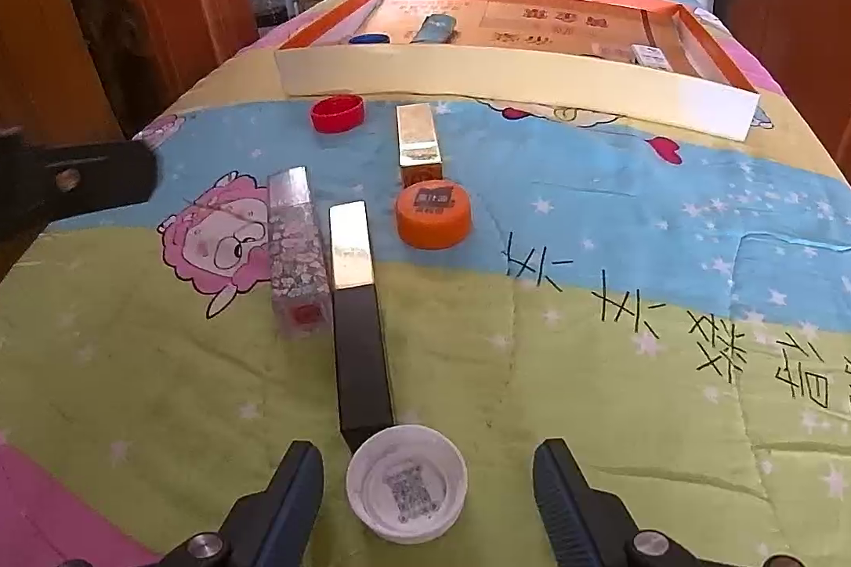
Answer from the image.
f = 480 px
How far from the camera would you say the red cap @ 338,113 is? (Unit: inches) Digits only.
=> 10.0
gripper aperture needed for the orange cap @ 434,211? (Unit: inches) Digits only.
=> 1.1
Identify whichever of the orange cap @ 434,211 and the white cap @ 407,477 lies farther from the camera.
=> orange cap
